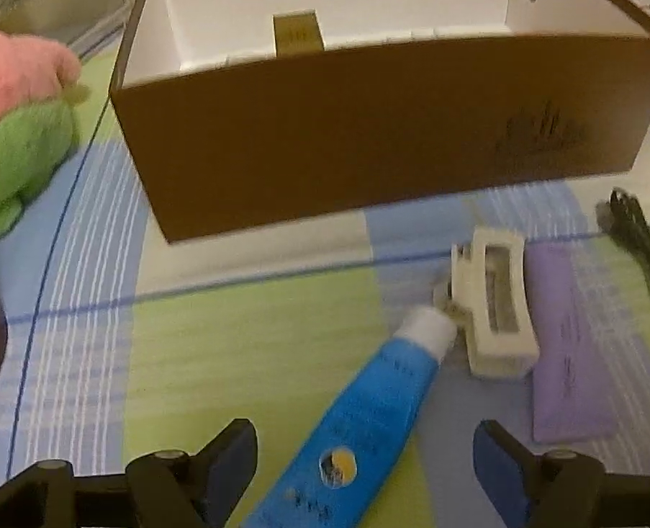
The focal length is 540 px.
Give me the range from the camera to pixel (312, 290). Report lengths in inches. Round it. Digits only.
12
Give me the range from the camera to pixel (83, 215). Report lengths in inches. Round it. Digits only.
14
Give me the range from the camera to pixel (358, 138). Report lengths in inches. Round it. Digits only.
12
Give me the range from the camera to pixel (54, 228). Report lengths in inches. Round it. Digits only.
14
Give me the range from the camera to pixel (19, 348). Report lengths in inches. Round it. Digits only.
11
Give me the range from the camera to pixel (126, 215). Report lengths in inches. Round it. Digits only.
14
